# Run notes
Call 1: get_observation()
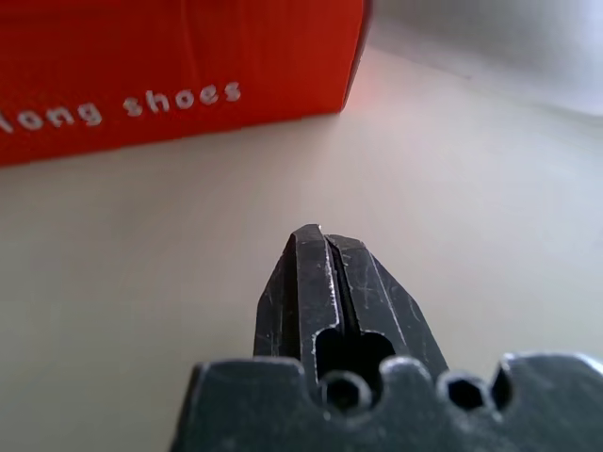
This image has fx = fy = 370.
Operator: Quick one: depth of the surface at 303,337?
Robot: I'd say 5.9 centimeters.
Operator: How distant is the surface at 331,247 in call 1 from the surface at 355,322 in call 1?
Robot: Around 2.2 centimeters.
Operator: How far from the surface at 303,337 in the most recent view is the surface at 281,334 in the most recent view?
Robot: Roughly 0.6 centimeters in a straight line.
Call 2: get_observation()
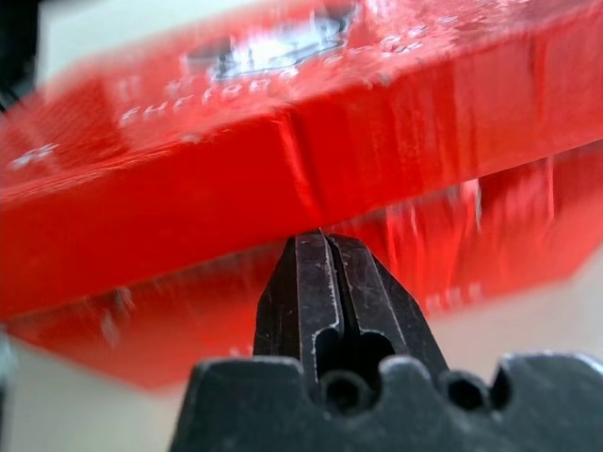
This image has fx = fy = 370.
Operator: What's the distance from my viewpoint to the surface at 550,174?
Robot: It's roughly 10.1 centimeters from the lens.
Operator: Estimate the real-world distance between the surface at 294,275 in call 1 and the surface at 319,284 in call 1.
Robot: Roughly 0.6 centimeters in a straight line.
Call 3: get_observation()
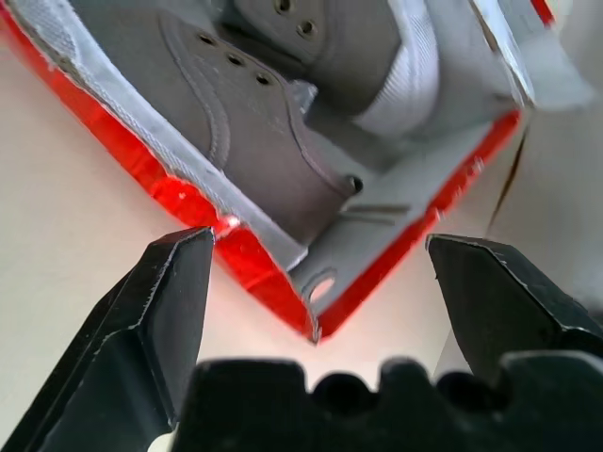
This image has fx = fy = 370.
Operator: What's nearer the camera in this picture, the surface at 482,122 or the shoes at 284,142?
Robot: I'd say the shoes at 284,142.
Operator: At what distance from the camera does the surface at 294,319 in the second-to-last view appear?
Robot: Maybe 6.3 centimeters.
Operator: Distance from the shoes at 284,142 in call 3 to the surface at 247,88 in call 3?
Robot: Around 2.4 centimeters, point to point.
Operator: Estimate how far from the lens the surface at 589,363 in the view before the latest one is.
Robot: It's roughly 5.0 centimeters from the lens.
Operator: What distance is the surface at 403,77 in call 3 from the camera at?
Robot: The depth is 16.4 centimeters.
